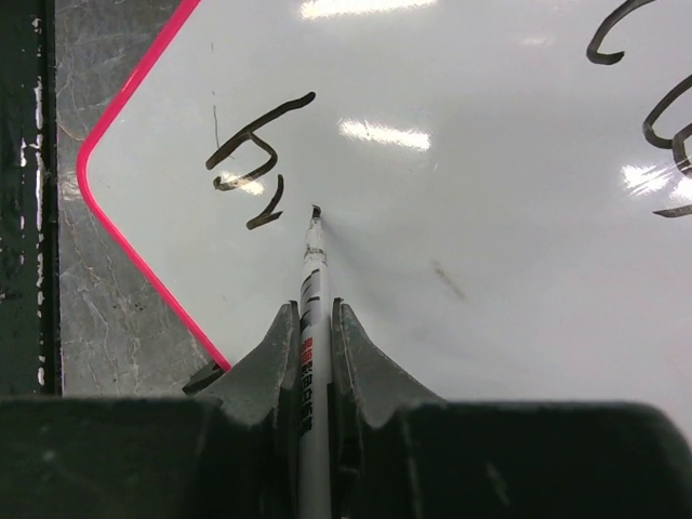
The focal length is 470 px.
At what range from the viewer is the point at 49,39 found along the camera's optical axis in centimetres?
25.3

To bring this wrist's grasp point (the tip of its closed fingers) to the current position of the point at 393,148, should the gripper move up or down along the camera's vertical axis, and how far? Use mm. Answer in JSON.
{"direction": "up", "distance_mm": 59}

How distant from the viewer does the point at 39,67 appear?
0.820 feet

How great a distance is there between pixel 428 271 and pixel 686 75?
102 mm

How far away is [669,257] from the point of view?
0.531ft

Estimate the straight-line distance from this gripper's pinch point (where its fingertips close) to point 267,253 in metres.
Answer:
0.065

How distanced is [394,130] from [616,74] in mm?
72

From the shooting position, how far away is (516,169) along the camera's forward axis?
16.6 centimetres

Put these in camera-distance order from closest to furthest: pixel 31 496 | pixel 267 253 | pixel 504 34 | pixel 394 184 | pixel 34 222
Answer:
pixel 31 496 < pixel 504 34 < pixel 394 184 < pixel 267 253 < pixel 34 222

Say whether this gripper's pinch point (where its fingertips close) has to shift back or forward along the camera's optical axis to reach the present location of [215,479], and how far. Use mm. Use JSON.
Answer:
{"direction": "back", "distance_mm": 116}

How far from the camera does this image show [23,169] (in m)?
0.244

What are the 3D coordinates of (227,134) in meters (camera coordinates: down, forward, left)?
(-0.052, 0.192, 0.049)

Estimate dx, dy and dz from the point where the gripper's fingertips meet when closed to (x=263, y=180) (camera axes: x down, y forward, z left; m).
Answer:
(-0.051, 0.045, 0.026)

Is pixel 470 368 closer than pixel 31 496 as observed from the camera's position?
No

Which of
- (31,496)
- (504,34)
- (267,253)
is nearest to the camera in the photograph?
(31,496)

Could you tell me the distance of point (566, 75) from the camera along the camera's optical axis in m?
0.152

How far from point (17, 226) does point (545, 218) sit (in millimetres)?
257

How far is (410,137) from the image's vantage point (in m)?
0.172

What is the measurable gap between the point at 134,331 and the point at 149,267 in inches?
1.85

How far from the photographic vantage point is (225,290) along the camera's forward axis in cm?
21.8

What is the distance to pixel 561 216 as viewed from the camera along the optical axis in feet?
0.548

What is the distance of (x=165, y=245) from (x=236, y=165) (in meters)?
0.057

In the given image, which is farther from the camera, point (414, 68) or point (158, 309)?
point (158, 309)

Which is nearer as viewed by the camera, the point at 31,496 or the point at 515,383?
the point at 31,496

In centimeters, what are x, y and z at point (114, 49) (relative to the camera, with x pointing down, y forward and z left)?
(-12.1, 26.2, 13.4)

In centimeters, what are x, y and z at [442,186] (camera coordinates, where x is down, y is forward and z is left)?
(-2.7, 17.5, -3.6)

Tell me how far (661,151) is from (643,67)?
2.7 centimetres
